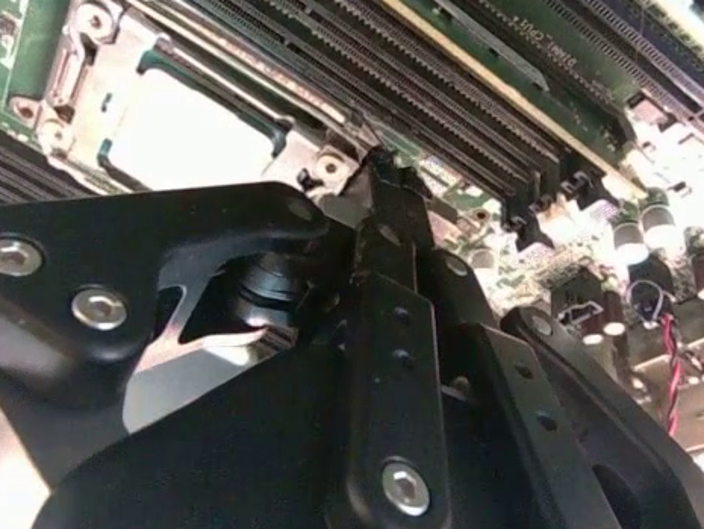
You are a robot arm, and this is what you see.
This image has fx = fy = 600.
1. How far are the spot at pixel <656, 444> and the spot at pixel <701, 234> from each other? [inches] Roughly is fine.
Around 4 in.
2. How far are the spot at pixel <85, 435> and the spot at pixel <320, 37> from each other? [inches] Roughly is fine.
Around 4 in.
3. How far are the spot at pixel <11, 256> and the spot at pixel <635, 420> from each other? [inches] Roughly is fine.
Around 4 in.
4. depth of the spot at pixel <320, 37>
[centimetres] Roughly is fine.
Around 14 cm.
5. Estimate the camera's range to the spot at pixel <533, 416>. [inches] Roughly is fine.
Around 3 in.
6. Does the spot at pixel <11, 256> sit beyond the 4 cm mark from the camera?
Yes.
